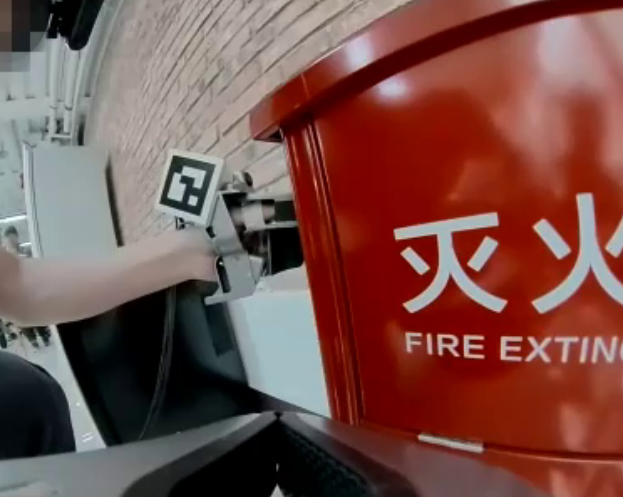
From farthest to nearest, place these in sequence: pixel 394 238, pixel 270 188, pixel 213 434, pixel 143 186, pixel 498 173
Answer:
pixel 143 186 > pixel 270 188 > pixel 394 238 > pixel 498 173 > pixel 213 434

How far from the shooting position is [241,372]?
2.018 ft

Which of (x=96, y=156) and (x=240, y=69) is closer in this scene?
(x=240, y=69)

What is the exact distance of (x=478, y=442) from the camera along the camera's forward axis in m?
0.099

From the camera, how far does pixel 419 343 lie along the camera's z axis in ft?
0.392

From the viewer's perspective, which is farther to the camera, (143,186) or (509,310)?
(143,186)

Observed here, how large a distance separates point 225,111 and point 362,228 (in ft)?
2.100

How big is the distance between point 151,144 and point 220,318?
2.843ft

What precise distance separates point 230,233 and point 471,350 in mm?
202

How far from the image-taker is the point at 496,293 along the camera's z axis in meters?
0.096

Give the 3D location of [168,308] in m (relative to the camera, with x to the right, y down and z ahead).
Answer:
(-0.315, 0.126, 0.493)

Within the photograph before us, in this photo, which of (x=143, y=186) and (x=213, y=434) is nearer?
(x=213, y=434)

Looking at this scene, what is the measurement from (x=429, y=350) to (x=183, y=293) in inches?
21.44

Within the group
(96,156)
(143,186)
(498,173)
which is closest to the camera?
(498,173)

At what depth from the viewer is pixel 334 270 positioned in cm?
14.8

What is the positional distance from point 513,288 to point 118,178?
77.64 inches

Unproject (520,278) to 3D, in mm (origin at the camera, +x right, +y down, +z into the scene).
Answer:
(85, 9, 89)

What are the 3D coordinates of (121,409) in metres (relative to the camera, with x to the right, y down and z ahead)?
(-0.384, 0.315, 0.362)

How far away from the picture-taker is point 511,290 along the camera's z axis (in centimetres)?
9.2

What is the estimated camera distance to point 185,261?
255 mm

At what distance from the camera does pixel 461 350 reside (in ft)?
0.348

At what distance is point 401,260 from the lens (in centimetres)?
12.2

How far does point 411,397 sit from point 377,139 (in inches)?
5.42
